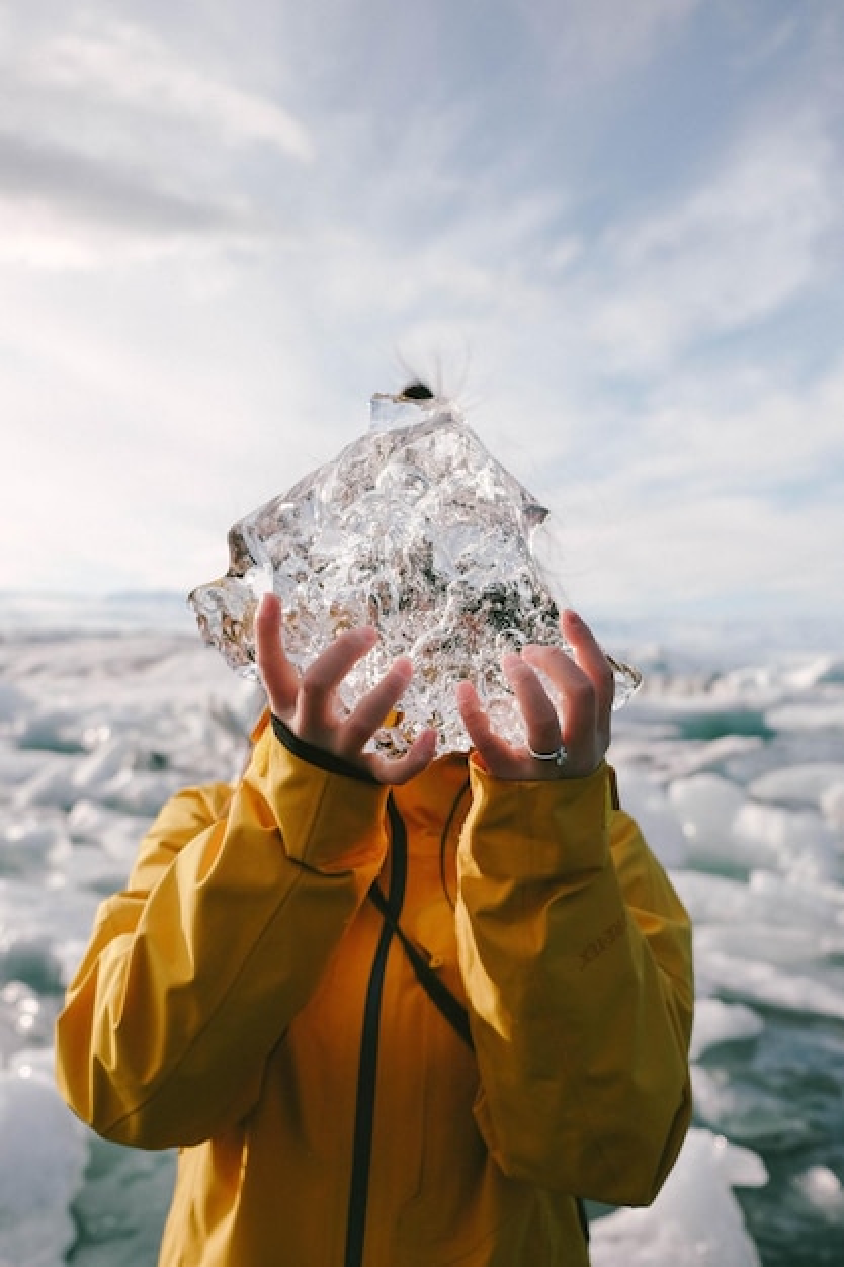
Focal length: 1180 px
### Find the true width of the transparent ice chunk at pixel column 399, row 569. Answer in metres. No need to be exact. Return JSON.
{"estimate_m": 0.27}

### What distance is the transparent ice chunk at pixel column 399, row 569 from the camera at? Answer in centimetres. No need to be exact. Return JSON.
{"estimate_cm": 73}

